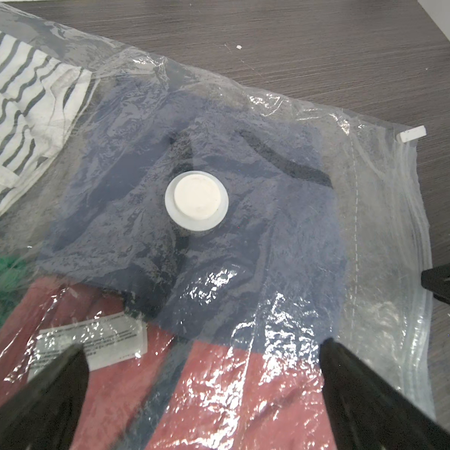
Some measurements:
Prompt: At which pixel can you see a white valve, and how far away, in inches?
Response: 196,201, 8.2 inches

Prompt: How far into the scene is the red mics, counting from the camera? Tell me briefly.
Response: The camera can't see the red mics from here.

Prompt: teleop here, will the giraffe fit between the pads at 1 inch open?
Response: I can't see the giraffe here.

